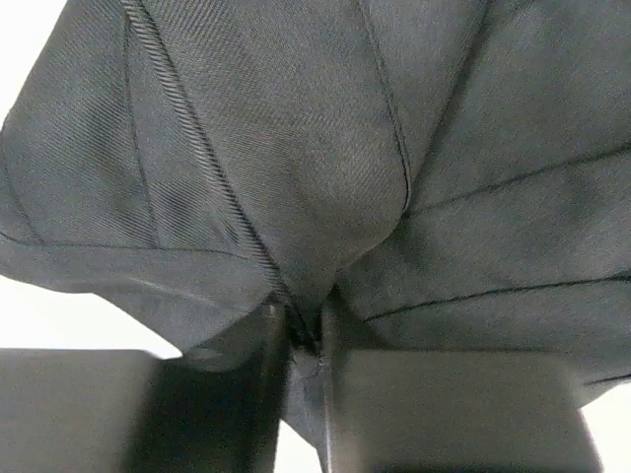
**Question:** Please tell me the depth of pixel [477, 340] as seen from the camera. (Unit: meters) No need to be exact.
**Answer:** Pixel [477, 340] sits 0.15 m from the camera.

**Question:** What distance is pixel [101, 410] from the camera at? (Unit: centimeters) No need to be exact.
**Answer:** The range from the camera to pixel [101, 410] is 3 cm.

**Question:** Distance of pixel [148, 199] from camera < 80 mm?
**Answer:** no

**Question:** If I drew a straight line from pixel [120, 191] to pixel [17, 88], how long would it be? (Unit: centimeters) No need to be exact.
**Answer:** Pixel [120, 191] and pixel [17, 88] are 7 cm apart.

